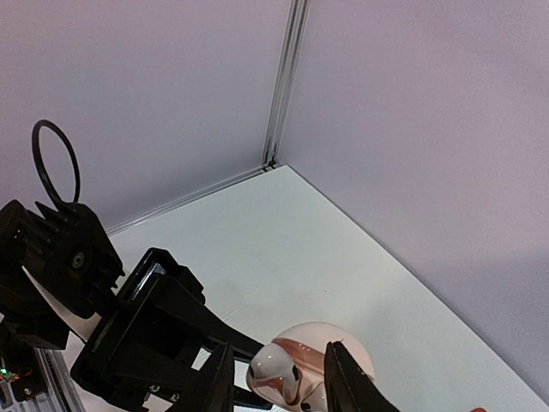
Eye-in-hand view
the spot at pixel (249, 141) to the spot at pixel (25, 221) depth separation ... 0.711 m
the spot at pixel (346, 181) to the spot at pixel (80, 347) depth separation ... 0.314 m
the spot at pixel (404, 217) to the spot at pixel (306, 345) depth separation ... 0.502 m
viewer distance to the spot at pixel (65, 283) ... 0.092 m
3D dist the spot at pixel (25, 221) to the spot at pixel (346, 181) ... 0.677 m
